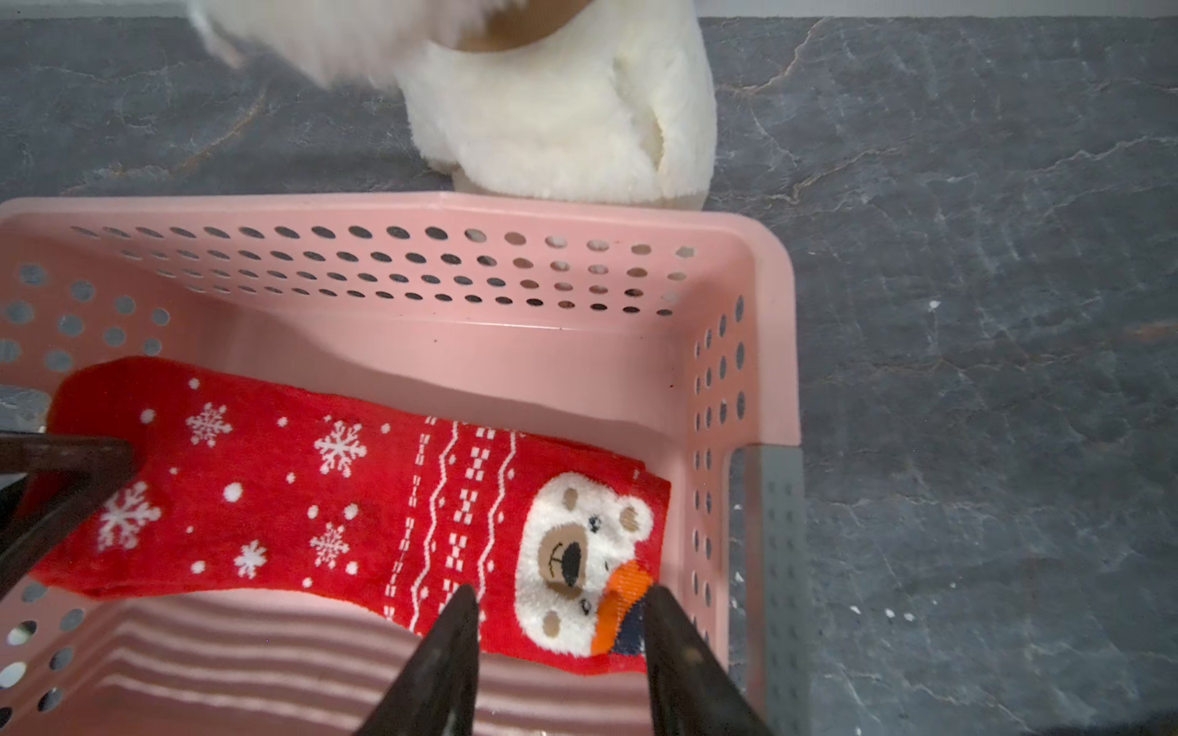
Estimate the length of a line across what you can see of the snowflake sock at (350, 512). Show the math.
Physical size: about 21.9 cm
Endpoints: (133, 479), (658, 561)
Apparent size = sqrt((658 - 133)^2 + (561 - 479)^2) = 531 px
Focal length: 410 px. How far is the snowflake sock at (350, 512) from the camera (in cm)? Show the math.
Distance from the camera = focal length * physical size / apparent size = 410 * 21.9 / 531 = 16.9 cm
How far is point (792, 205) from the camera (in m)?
0.215
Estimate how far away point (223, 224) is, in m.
0.155
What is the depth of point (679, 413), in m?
0.193
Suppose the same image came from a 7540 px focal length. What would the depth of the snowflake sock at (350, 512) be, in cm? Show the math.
Distance from the camera = focal length * physical size / apparent size = 7540 * 21.9 / 531 = 311.0 cm
